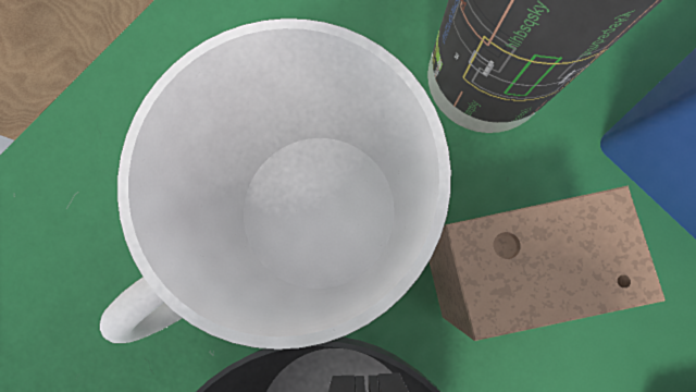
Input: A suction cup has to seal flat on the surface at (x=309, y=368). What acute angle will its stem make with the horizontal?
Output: 90 degrees
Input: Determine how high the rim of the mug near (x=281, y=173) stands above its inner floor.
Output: 85 millimetres
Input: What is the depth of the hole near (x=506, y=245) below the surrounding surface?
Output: 4 millimetres
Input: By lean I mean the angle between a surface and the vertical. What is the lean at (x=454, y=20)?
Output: 0 degrees
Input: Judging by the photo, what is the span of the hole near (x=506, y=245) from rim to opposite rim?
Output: 9 millimetres
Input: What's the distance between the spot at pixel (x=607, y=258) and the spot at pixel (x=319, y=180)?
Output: 120 millimetres
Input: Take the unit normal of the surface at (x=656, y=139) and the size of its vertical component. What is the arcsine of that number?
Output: 0 degrees
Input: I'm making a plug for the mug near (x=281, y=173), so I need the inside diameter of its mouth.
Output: 85 millimetres
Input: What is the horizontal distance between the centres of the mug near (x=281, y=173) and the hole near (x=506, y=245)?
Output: 71 millimetres
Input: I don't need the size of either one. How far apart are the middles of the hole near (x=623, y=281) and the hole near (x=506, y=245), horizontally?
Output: 38 millimetres
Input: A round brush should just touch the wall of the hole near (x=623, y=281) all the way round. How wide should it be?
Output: 4 millimetres
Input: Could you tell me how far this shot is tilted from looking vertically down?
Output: 9 degrees
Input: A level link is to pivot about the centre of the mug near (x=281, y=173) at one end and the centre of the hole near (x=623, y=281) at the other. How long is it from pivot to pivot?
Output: 109 millimetres
